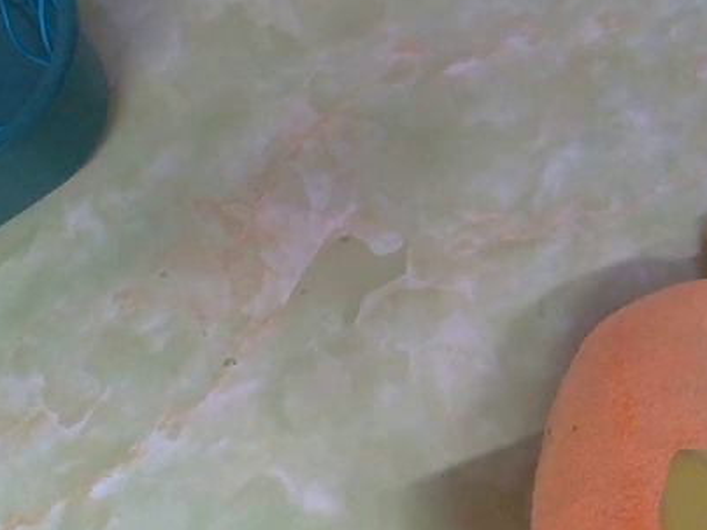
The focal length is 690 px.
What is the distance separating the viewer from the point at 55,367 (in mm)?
251

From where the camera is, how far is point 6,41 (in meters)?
0.272

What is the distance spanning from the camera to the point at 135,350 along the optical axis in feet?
0.824

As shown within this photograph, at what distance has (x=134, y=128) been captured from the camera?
0.268m

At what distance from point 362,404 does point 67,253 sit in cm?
12.7

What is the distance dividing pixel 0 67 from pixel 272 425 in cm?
18.4

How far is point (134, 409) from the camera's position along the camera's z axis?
247 mm

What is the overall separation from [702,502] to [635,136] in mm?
198

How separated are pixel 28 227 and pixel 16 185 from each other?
3.6cm

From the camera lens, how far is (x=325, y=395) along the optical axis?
9.68 inches

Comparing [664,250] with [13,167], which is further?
[664,250]

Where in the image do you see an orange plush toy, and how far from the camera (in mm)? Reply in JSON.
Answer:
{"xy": [655, 436], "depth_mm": 188}

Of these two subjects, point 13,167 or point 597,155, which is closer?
point 13,167

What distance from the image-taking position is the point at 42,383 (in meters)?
0.250

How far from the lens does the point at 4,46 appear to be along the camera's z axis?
27.1 centimetres

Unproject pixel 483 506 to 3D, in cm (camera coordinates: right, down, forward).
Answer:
(4.3, 8.1, 23.8)

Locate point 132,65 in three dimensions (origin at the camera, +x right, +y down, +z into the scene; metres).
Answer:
(-0.092, -0.082, 0.273)

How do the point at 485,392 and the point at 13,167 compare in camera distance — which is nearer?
the point at 13,167
